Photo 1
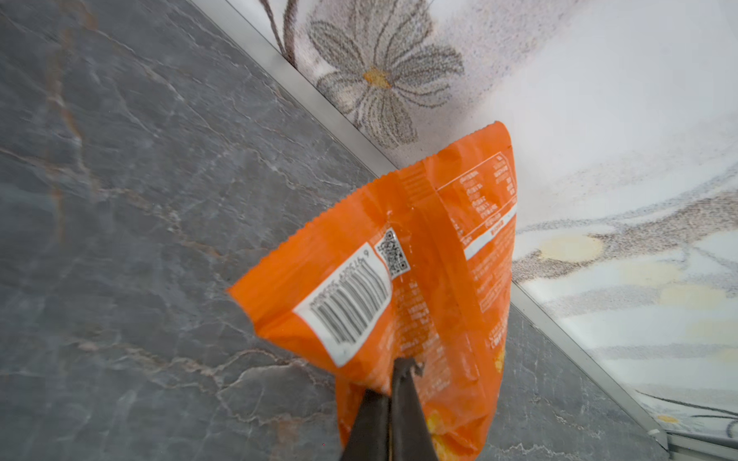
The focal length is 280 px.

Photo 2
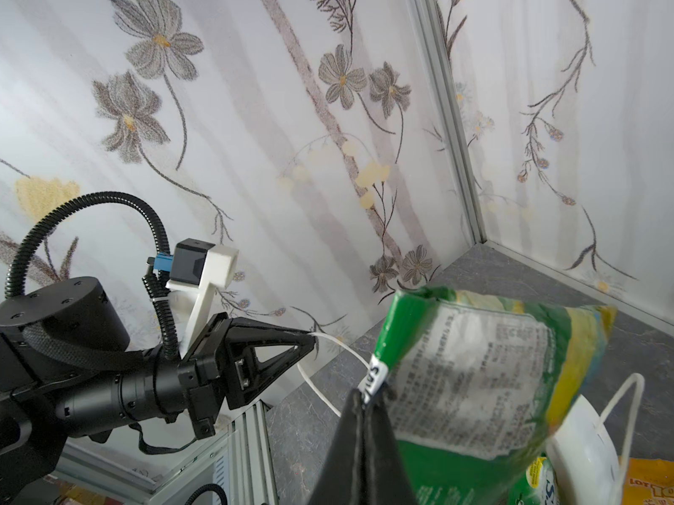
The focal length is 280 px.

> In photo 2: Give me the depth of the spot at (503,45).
approx. 456 millimetres
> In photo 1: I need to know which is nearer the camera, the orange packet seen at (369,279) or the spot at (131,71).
the orange packet seen at (369,279)
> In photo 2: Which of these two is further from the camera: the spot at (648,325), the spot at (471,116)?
the spot at (471,116)
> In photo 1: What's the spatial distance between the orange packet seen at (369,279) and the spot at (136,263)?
approx. 109 millimetres
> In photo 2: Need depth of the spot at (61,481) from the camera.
approx. 606 millimetres
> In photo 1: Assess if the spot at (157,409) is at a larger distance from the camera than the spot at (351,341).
yes
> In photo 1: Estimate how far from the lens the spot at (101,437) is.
approx. 111 millimetres
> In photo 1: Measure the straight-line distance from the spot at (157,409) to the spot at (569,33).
approx. 242 millimetres
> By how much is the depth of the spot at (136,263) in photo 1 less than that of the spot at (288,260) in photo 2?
516 millimetres
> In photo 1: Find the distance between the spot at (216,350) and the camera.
approx. 134 millimetres
